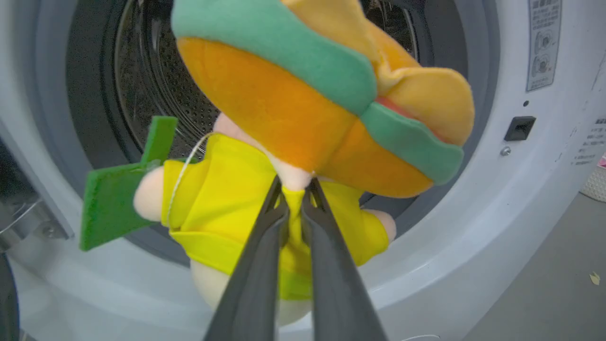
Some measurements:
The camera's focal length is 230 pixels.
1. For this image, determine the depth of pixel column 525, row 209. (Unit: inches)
8.5 in
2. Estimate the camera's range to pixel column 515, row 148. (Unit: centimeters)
20.0 cm
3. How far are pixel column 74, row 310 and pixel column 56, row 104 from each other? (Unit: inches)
7.9 in
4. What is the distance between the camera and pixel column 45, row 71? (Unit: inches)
4.9 in
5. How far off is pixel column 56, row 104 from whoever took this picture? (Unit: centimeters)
14.0 cm
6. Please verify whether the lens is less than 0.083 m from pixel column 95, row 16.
no
